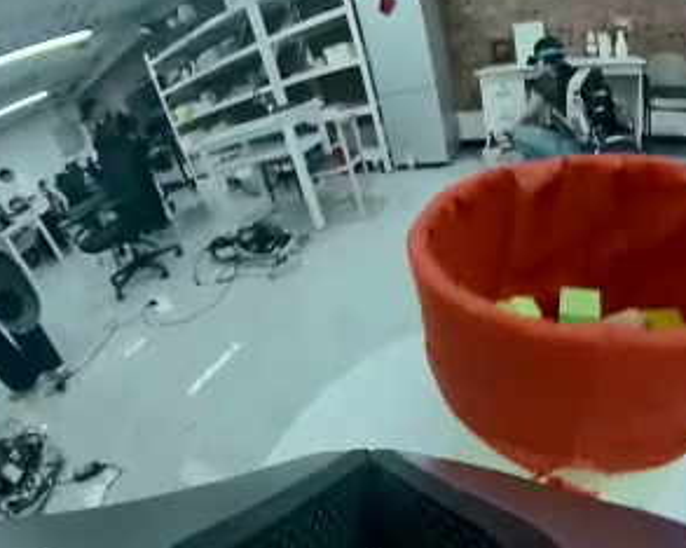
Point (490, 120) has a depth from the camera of 234cm.
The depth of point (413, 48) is 228cm.
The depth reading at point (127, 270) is 239cm.
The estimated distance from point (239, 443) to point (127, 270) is 189cm.
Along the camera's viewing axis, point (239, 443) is 107cm out.
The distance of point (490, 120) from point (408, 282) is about 162cm.
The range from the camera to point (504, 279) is 24cm.
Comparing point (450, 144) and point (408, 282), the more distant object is point (450, 144).
